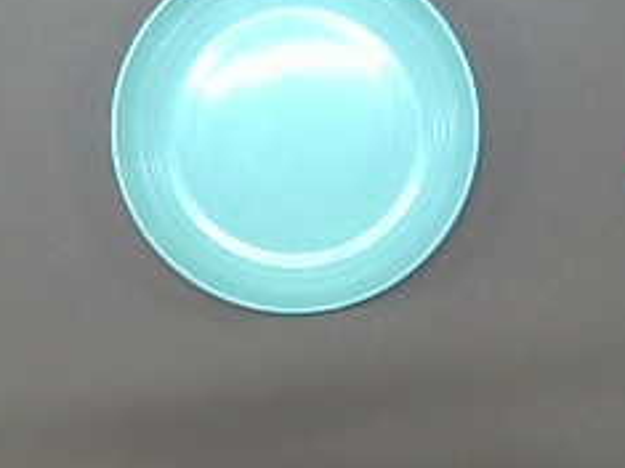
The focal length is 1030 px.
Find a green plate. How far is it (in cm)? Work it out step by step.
Pixel: (296, 128)
Edges: (113, 128), (477, 128)
Size in the image = 477 − 113 = 364 px
True size ≈ 19.6 cm
Depth = focal length × true size ÷ size in the image = 1030 × 19.6 ÷ 364 = 55.5 cm
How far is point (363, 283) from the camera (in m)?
0.563
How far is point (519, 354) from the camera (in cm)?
58.0
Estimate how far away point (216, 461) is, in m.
0.593
